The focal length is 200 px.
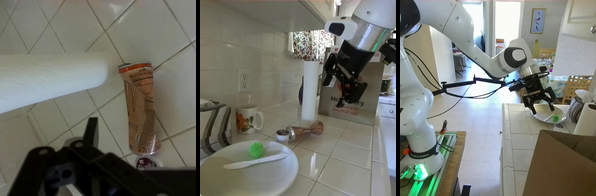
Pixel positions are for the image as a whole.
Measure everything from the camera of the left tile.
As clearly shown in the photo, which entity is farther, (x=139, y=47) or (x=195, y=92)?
(x=139, y=47)

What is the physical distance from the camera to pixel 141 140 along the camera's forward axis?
12.23 inches

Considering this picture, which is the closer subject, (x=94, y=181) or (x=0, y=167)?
(x=94, y=181)

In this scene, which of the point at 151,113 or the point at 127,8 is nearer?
the point at 151,113

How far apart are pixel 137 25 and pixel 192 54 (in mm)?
104

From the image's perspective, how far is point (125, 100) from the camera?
37.7 centimetres

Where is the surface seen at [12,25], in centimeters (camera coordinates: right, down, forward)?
(-22.5, -19.2, 55.3)

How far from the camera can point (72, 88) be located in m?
0.29

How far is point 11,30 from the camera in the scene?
1.831ft

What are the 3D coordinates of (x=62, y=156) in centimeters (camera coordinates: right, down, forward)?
(-1.9, 3.3, 11.4)

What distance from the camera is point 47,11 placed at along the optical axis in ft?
1.50

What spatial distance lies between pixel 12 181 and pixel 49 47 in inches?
12.94

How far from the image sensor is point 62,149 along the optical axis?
0.12 m

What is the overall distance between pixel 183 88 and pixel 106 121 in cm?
17.6

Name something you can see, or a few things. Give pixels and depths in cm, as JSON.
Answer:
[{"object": "can", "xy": [139, 108], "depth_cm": 32.4}]

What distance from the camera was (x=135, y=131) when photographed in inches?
12.95

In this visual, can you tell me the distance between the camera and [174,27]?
0.962 feet

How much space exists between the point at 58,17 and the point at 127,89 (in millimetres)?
228
